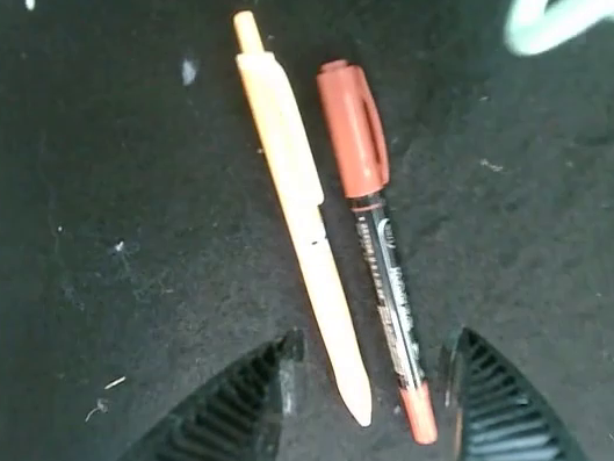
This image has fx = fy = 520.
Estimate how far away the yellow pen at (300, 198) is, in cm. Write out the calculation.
True size ≈ 15.6 cm
Edge pixels: (244, 10), (369, 424)
Apparent size = √((369 - 244)² + (424 - 10)²) = 432 px
Depth = focal length × true size / apparent size = 520 × 15.6 / 432 = 18.8 cm
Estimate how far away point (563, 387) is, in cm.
22.0
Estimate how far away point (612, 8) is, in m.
0.179
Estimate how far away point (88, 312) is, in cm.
18.6
